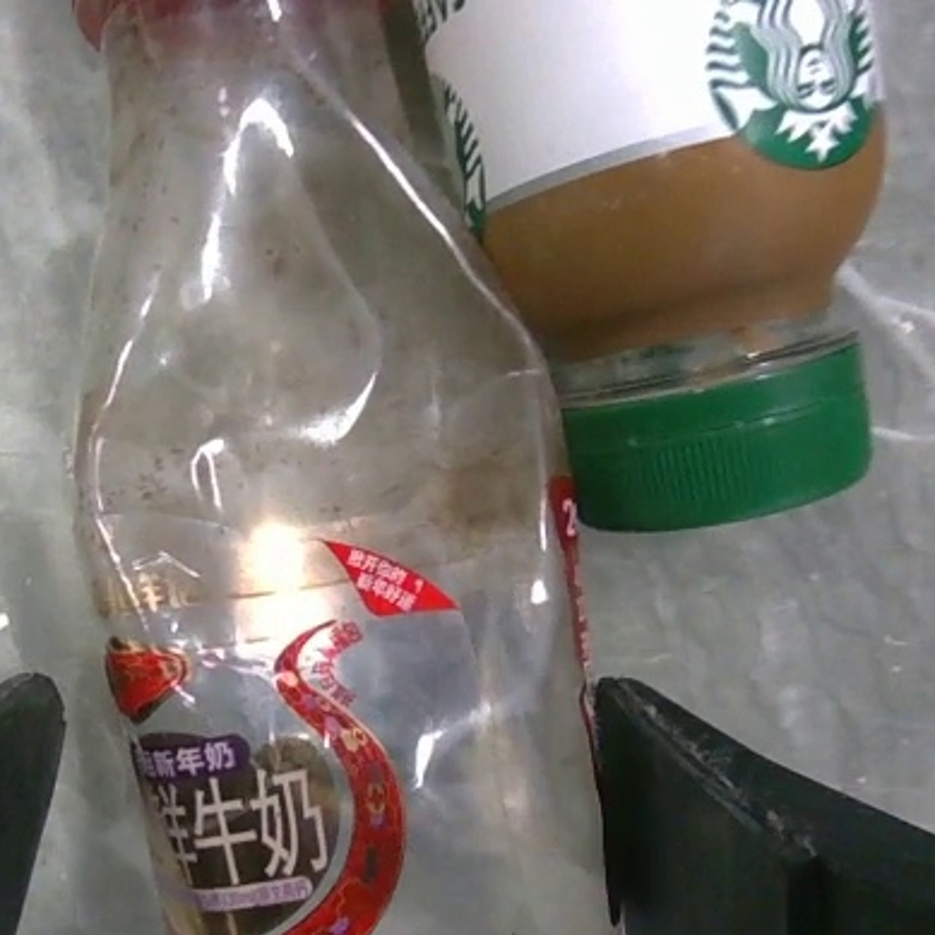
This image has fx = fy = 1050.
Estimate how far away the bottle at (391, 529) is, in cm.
12.3
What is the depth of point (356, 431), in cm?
12.0
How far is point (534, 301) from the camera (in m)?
0.13
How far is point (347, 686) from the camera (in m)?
0.11
